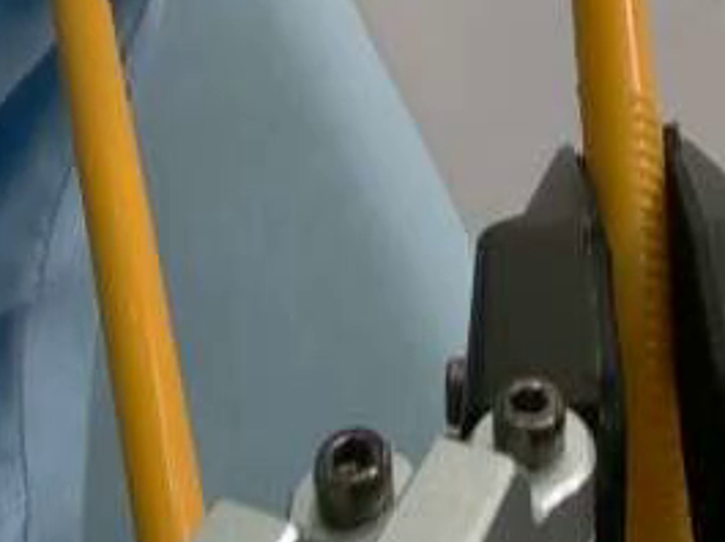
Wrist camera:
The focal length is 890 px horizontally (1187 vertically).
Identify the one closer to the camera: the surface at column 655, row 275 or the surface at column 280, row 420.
the surface at column 655, row 275
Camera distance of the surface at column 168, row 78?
25.9 inches
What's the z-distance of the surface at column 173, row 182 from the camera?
25.3 inches
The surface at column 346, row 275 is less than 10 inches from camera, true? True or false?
false
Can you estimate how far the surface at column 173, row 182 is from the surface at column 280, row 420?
6.0 inches
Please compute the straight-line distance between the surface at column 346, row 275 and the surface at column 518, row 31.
7.9 inches
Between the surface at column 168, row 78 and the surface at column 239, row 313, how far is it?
5.7 inches
